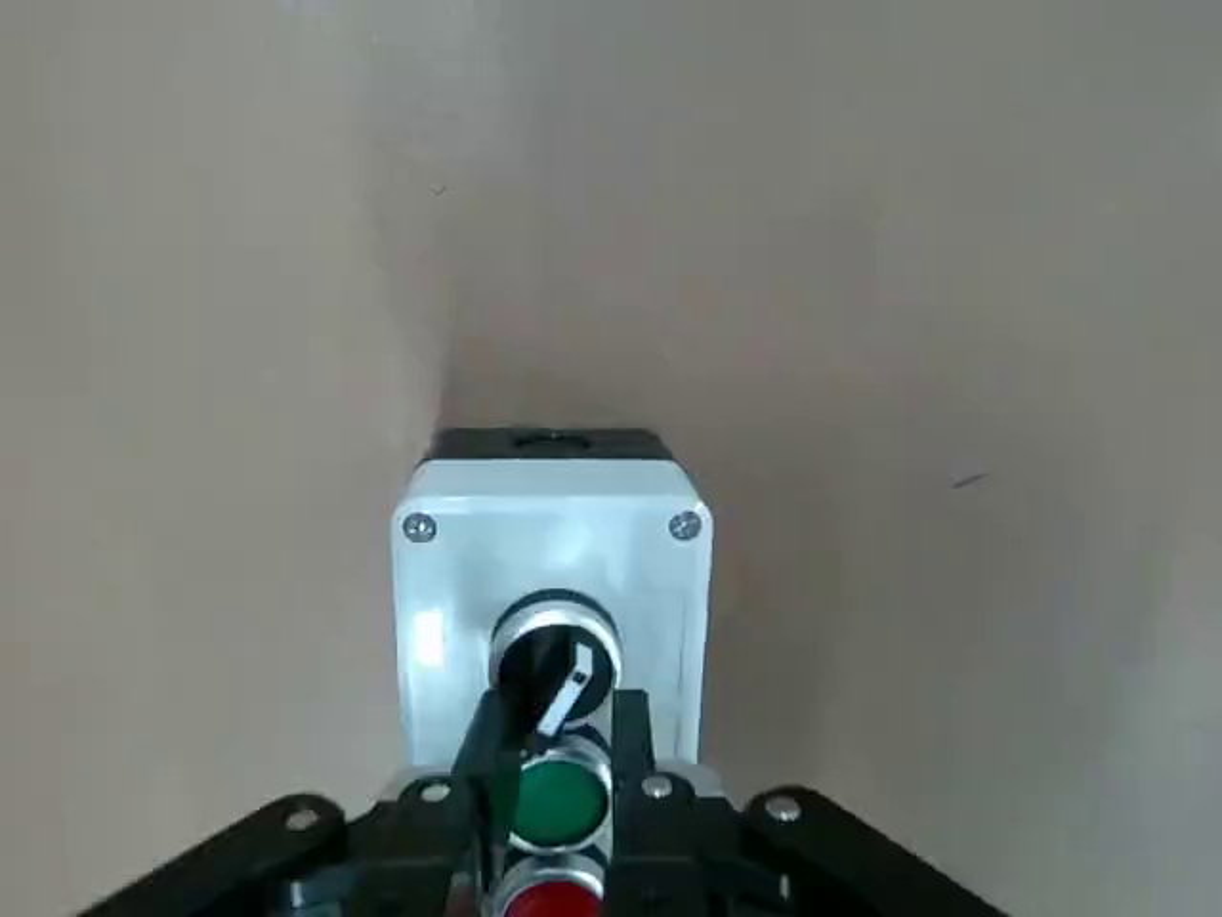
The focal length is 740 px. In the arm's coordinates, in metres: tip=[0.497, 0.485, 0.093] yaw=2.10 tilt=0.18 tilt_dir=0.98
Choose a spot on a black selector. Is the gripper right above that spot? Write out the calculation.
Black selector: pixel (558, 671)
Going straight down, the gripper lands at: (572, 715)
Error right in the image ≈ -0.002 m
Error up in the image ≈ 0.012 m
Image right, in the arm's axes = (cos(yaw), sin(yaw)) = (cos(2.10), sin(2.10)) = (-0.505, 0.863)
Image up, in the arm's axes = (-sin(yaw), cos(yaw)) = (-0.863, -0.505)
Move = error right × image right + error up × image up = -0.002 × (-0.505, 0.863) + 0.012 × (-0.863, -0.505) = (-0.009, -0.008) m
Target = tip + move = (0.497, 0.485) + (-0.009, -0.008) = (0.488, 0.477) m
Distance to move = √((-0.009)² + (-0.008)²) = 0.012 m
Lined up (within 0.02 m)? 0.012 < 0.02, so yes
